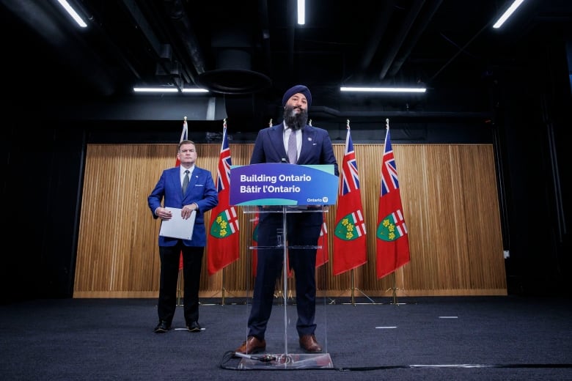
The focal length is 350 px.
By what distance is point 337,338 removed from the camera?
7.67ft

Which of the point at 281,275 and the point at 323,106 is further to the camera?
the point at 323,106

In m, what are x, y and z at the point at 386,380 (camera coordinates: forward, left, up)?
(1.44, -0.41, -0.78)

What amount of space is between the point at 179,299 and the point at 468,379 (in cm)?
375

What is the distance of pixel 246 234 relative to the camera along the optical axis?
1767 mm

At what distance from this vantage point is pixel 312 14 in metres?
5.05

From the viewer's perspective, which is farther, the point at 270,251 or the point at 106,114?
the point at 106,114

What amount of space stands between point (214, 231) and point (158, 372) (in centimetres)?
319

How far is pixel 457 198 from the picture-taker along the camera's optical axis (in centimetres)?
577

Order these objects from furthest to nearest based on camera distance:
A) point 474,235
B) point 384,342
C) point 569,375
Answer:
point 474,235 → point 384,342 → point 569,375

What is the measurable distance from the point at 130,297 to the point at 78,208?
169 centimetres

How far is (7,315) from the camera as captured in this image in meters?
3.51

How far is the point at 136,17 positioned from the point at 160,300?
323 cm

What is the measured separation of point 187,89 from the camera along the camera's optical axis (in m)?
5.50

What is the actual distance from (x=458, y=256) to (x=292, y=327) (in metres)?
4.75

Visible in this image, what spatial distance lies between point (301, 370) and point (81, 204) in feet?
17.7

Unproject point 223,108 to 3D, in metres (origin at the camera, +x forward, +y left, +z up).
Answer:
(5.67, 1.01, 1.33)

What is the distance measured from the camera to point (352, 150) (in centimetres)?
504

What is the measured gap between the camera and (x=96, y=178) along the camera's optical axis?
5820 mm

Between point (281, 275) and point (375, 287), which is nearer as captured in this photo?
point (281, 275)

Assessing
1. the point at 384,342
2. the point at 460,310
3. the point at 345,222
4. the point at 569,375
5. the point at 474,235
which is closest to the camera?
the point at 569,375

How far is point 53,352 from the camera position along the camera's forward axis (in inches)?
79.0

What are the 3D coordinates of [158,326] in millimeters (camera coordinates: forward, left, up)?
(2604, 950, -1010)
